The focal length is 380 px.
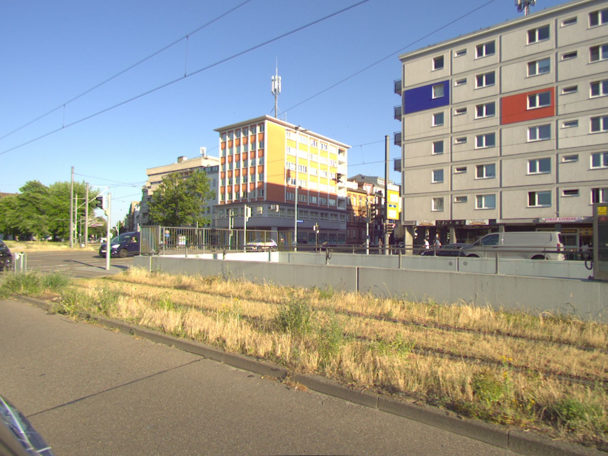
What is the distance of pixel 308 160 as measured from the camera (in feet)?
248

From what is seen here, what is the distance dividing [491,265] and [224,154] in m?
65.5

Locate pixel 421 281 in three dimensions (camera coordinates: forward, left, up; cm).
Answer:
(791, -246, -109)

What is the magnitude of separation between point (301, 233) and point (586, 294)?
67661mm

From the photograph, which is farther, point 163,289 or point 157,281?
point 157,281

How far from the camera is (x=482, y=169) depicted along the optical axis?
35.3 metres

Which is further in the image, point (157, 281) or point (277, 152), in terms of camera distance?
point (277, 152)

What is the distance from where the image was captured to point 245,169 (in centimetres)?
6944

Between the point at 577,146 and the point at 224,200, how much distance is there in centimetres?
5744

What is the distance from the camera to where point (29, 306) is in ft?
27.1

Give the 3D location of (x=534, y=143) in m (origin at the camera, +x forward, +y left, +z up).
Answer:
(32.27, -19.93, 7.08)

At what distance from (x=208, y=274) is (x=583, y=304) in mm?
9796

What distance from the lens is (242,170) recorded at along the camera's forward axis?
2751 inches

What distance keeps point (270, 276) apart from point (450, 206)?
3048 centimetres

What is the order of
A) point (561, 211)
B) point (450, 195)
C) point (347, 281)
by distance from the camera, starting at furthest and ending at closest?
point (450, 195), point (561, 211), point (347, 281)

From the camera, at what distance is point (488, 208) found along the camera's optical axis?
1364 inches

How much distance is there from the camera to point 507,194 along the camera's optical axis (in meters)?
33.5

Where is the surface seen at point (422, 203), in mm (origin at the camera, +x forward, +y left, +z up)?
(38490, -12137, 2405)

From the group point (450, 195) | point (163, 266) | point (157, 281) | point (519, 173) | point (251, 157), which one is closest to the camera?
point (157, 281)

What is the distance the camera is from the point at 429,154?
38214 mm

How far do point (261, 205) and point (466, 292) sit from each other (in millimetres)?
59790

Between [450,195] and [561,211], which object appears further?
[450,195]

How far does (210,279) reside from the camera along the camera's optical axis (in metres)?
12.0
